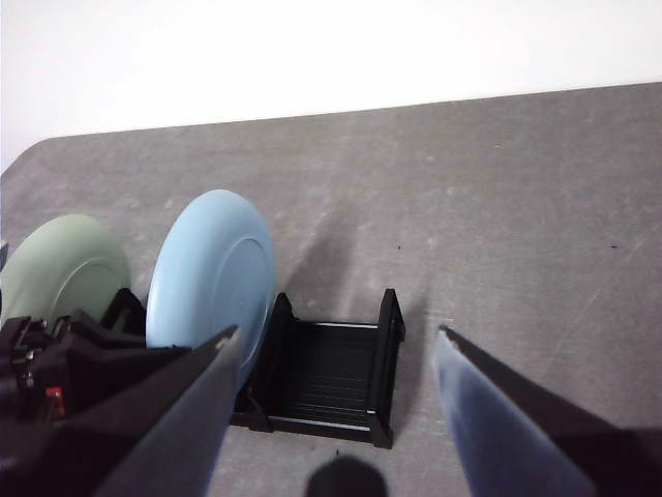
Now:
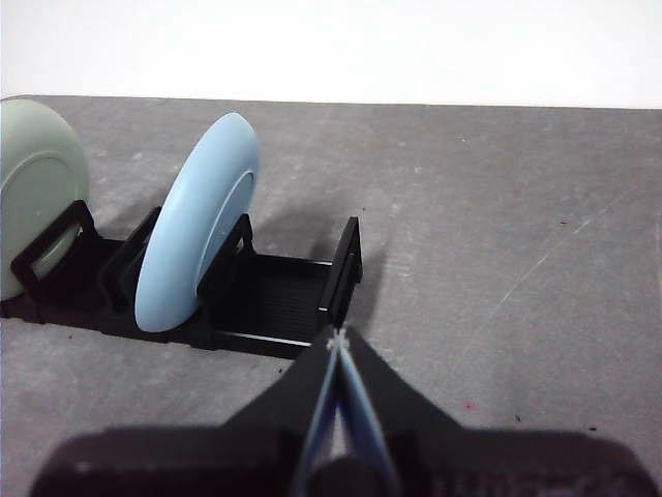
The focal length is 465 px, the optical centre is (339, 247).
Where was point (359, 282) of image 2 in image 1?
[403, 340]
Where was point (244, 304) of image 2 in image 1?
[294, 377]
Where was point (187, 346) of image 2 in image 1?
[246, 428]
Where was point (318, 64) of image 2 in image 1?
[332, 75]
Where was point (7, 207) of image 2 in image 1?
hidden
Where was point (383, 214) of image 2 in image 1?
[419, 253]
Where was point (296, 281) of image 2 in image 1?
[340, 345]
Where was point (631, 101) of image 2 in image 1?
out of view
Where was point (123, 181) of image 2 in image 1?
[160, 236]
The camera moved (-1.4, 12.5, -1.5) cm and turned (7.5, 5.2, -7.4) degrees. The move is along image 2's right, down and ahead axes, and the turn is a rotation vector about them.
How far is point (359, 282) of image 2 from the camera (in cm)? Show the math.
In image 1: (403, 340)
Lens distortion: small
Corrected for the turn = (403, 340) rotated by (-7.5, -5.2, 7.4) degrees = (345, 409)
Parallax in y = 409 − 282 = 127 px
Pixels from centre = 409 − 247 = 162 px
Depth = (focal length × move down − pixels from centre × move ahead) ÷ parallax = (465 × 12.5 − 162 × (-1.5)) ÷ 127 = (5812.5 − (-243)) ÷ 127 = 6055.5 ÷ 127 = 47.7 cm
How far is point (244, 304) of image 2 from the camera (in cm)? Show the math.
In image 1: (294, 377)
Lens distortion: small
Corrected for the turn = (294, 377) rotated by (-7.5, -5.2, 7.4) degrees = (226, 438)
Parallax in y = 438 − 304 = 134 px
Pixels from centre = 438 − 247 = 191 px
Depth = (focal length × move down − pixels from centre × move ahead) ÷ parallax = (465 × 12.5 − 191 × (-1.5)) ÷ 134 = (5812.5 − (-286.5)) ÷ 134 = 6099 ÷ 134 = 45.5 cm
